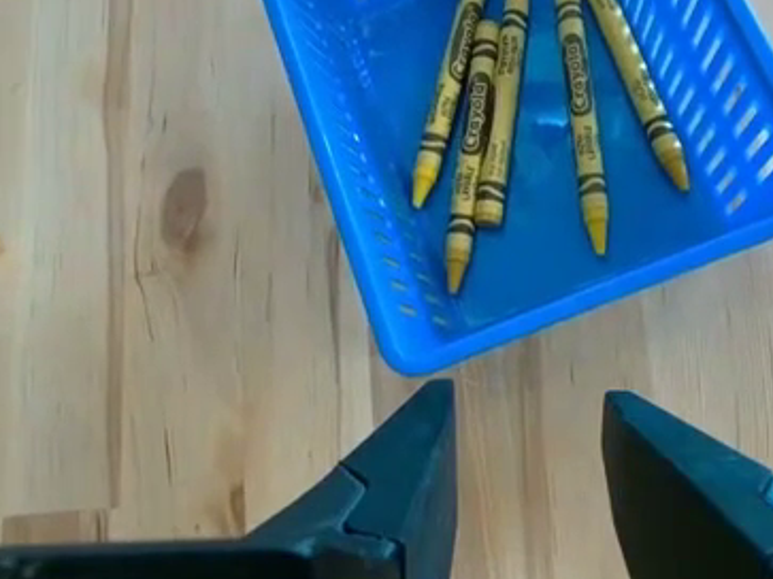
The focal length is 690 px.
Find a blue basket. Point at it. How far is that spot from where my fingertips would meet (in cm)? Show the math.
Where the fingertips would meet: at (547, 414), depth ≈ 10.9 cm
Blue basket: at (757, 182), depth ≈ 18.4 cm
Ahead = object depth − fingertip depth = 18.4 − 10.9 = 7.5 cm
Right of the fingertips ≈ 6.3 cm
Down from the fingertips ≈ -4.9 cm
Total distance = √(ahead² + right² + down²) = √(7.5² + 6.3² + (-4.9)²) = 11.0 cm
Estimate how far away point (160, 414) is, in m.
0.231
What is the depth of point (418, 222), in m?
0.225
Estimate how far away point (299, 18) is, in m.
0.197
